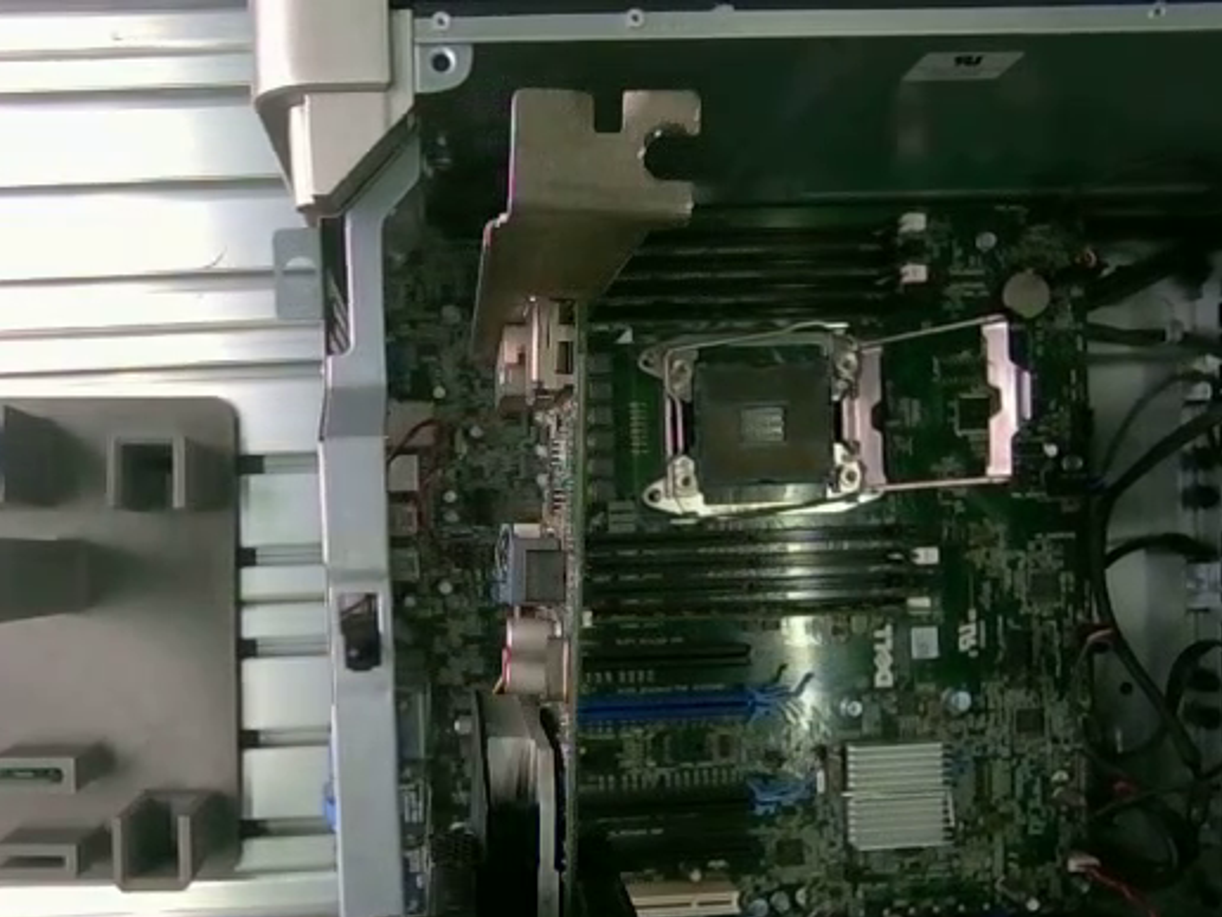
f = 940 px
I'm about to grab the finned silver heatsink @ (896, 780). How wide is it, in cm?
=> 4.4 cm.
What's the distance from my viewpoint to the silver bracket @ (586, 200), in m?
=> 0.113 m.
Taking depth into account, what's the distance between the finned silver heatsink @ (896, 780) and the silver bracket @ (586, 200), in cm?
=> 34.9 cm.
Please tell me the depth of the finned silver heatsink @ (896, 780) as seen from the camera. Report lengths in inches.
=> 15.5 in.
